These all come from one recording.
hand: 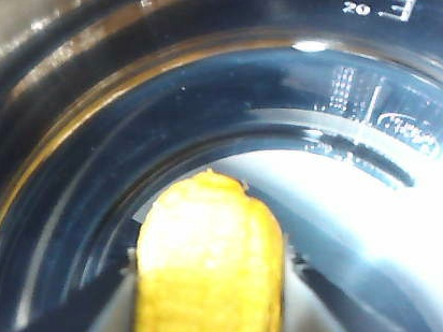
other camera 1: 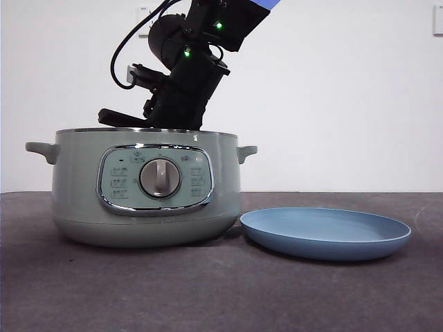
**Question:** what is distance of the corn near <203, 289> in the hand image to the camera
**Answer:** 113 millimetres

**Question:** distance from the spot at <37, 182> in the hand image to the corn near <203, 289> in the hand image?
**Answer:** 69 millimetres

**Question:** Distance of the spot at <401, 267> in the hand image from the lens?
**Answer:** 170 millimetres

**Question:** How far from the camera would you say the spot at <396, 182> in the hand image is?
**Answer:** 173 millimetres

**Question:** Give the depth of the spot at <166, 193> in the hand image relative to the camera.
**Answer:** 127 millimetres

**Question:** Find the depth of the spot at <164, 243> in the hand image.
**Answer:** 117 millimetres

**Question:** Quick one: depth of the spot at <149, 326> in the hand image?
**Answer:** 112 millimetres

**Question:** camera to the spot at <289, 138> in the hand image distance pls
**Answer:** 178 millimetres

